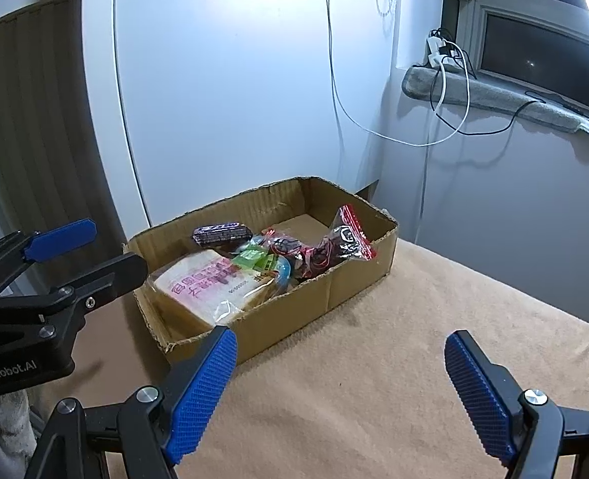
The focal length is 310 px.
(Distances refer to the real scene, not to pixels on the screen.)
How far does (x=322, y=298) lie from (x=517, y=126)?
58.7cm

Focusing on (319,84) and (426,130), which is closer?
(319,84)

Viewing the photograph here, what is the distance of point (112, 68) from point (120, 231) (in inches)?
7.72

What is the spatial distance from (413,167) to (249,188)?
1.511 feet

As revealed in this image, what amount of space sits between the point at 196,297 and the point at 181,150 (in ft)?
0.715

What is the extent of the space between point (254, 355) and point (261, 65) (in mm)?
391

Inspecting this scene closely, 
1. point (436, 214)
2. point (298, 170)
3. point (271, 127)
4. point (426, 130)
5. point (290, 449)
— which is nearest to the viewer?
point (290, 449)

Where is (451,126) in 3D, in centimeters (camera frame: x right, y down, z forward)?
(34.1, -25.8, 59.7)

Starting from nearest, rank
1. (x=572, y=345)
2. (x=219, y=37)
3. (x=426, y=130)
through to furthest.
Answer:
(x=572, y=345)
(x=219, y=37)
(x=426, y=130)

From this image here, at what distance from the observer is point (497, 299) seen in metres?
0.294

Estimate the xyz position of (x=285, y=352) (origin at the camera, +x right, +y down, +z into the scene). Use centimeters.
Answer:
(-0.9, 10.0, 26.5)

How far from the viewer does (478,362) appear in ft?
0.263

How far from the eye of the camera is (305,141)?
21.84 inches

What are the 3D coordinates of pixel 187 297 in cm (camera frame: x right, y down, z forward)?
(-9.6, 5.0, 26.1)

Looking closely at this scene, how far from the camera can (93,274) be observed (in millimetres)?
126

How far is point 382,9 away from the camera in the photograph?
533mm

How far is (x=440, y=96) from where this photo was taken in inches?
23.45

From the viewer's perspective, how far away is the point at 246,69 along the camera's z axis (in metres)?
0.396

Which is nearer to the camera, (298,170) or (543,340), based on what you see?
(543,340)

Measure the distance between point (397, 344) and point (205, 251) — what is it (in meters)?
0.218

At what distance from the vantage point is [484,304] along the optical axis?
29.0 centimetres

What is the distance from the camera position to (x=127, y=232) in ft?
1.168

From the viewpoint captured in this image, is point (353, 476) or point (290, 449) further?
point (290, 449)
